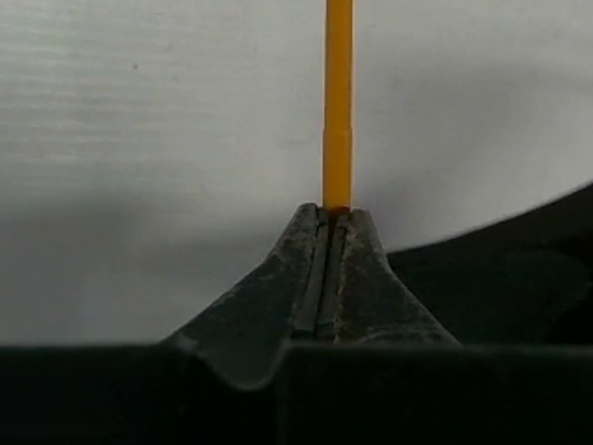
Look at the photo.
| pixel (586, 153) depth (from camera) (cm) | 31 |
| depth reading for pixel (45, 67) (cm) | 21 |
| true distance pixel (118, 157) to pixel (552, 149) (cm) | 18 |
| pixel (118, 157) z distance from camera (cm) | 22 |
